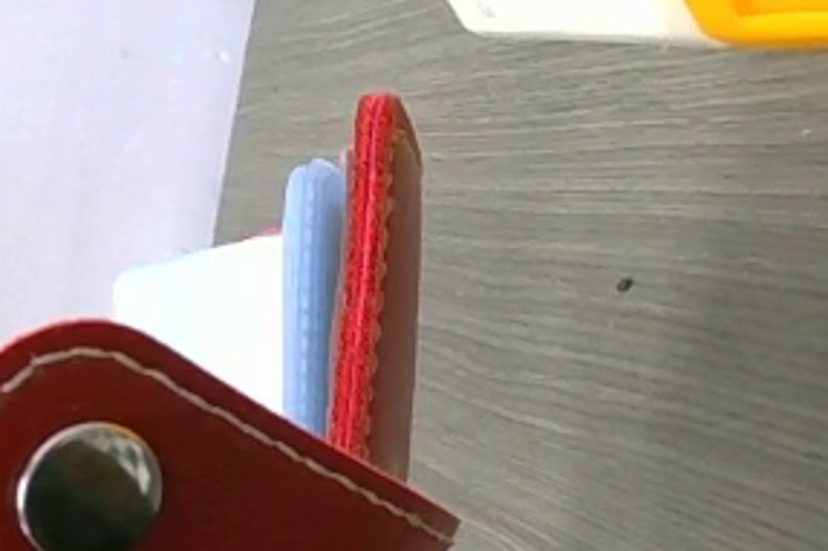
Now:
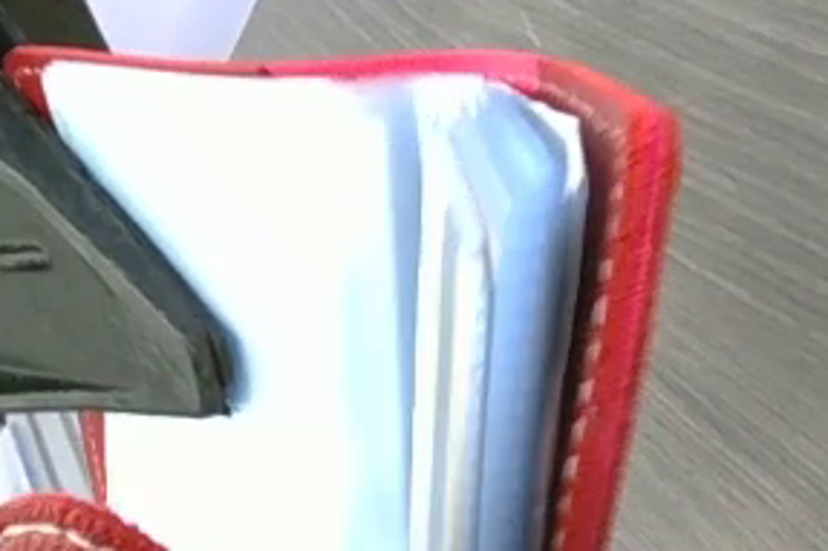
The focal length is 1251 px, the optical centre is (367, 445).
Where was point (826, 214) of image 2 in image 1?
[593, 326]
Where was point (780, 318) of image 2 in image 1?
[581, 435]
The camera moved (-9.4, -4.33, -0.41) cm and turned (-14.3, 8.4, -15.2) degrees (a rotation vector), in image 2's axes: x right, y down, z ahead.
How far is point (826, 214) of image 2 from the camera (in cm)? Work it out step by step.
Match in image 1: (593, 326)
Lens distortion: small
With the camera's turn undone = (593, 326) rotated by (14.3, -8.4, 15.2) degrees = (481, 48)
Parallax in x = 481 - 826 = -345 px
Pixels from centre = 481 - 367 = 114 px
Depth = (focal length × move right - pixels from centre × move ahead) / parallax = (1251 × (-9.4) - 114 × (-0.41)) / (-345) = (-11759.4 - (-46.74)) / (-345) = -11712.66 / (-345) = 33.9 cm
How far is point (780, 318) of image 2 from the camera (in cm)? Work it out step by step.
Match in image 1: (581, 435)
Lens distortion: small
With the camera's turn undone = (581, 435) rotated by (14.3, -8.4, 15.2) degrees = (437, 155)
Parallax in x = 437 - 780 = -343 px
Pixels from centre = 437 - 367 = 70 px
Depth = (focal length × move right - pixels from centre × move ahead) / parallax = (1251 × (-9.4) - 70 × (-0.41)) / (-343) = (-11759.4 - (-28.7)) / (-343) = -11730.7 / (-343) = 34.2 cm
